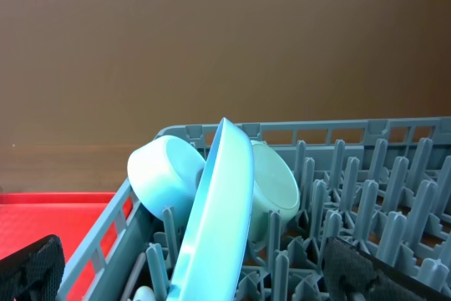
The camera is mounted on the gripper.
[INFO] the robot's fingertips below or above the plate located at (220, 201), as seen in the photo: below
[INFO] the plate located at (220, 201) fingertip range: 26 millimetres
